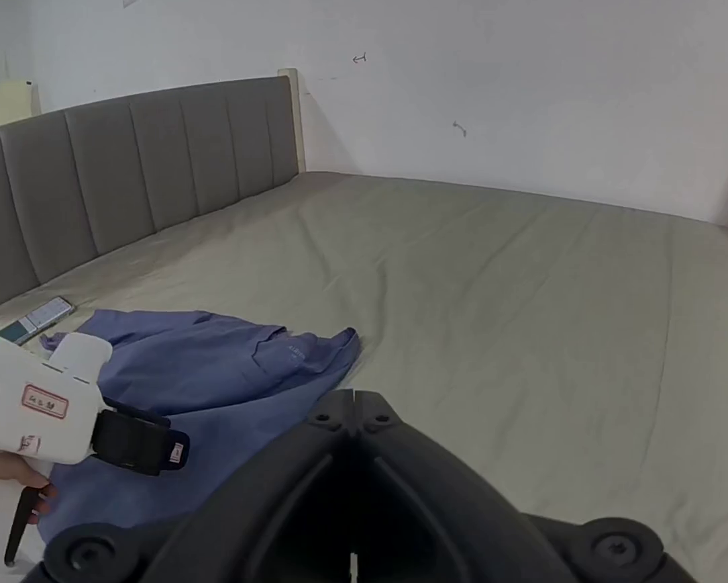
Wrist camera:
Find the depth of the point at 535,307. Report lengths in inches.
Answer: Estimated at 21 in.
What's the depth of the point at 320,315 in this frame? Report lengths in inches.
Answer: It's 21 in away.
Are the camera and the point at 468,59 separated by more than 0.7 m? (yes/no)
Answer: yes
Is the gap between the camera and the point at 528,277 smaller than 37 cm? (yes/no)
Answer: no
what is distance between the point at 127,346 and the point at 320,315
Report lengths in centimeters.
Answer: That's roughly 27 cm.
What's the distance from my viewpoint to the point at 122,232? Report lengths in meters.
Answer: The camera is 0.79 m from the point at 122,232.
